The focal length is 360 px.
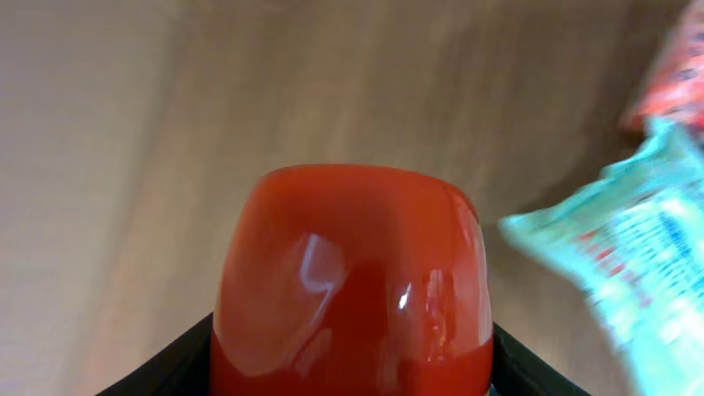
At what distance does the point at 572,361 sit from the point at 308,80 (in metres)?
0.23

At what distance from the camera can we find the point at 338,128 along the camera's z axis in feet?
0.78

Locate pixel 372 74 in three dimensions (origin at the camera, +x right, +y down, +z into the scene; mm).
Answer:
(16, -81, 235)

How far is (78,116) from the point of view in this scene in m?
0.30

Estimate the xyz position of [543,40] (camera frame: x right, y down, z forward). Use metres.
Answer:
(0.108, -0.087, 0.196)

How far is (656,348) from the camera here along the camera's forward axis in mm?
144

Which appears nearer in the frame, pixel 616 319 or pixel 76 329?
pixel 616 319

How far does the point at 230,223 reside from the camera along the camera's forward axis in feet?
0.83

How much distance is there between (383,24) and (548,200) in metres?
0.15

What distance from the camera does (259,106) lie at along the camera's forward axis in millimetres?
268

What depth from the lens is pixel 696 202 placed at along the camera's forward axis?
148 mm

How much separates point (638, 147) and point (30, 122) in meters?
0.41

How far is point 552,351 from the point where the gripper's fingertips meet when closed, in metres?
0.12

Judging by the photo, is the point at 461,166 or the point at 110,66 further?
the point at 110,66

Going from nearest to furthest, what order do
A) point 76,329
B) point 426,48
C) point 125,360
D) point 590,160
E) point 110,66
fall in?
point 590,160 → point 426,48 → point 125,360 → point 76,329 → point 110,66

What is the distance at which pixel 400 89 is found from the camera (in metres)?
0.22

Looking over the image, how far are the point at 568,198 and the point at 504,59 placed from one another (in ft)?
0.28

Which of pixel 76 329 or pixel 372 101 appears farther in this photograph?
pixel 76 329

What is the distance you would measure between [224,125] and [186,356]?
23.7cm

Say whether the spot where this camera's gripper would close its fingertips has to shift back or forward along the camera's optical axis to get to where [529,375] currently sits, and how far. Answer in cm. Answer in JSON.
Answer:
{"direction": "back", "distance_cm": 3.4}

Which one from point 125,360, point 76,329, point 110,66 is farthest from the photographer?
point 110,66

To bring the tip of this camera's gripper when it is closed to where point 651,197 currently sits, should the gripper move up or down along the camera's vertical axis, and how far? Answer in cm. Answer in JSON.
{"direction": "up", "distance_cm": 3.5}

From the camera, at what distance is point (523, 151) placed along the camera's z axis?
0.616 feet

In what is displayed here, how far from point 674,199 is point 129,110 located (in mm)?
381

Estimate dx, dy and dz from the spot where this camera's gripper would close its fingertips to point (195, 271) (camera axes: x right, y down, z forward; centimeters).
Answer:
(-11.1, 1.9, 16.2)

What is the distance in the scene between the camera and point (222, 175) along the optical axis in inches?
10.51

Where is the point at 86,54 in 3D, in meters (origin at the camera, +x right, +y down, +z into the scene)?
(-0.230, -0.125, 0.309)
